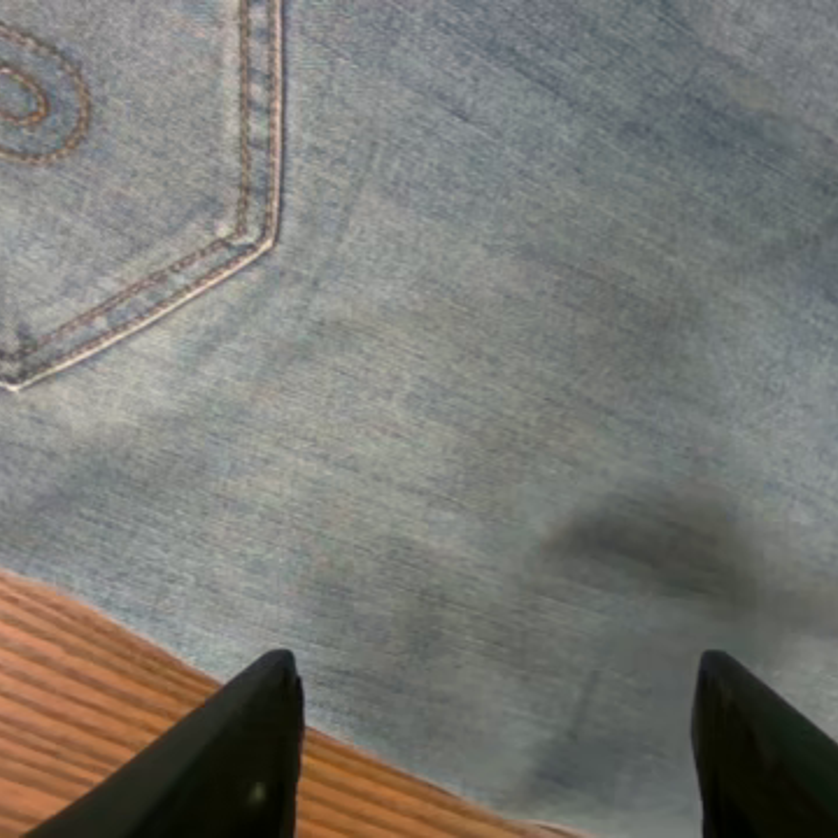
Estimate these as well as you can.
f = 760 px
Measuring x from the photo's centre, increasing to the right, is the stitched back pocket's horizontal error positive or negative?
Negative.
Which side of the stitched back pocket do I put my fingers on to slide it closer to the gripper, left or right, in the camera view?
Left.
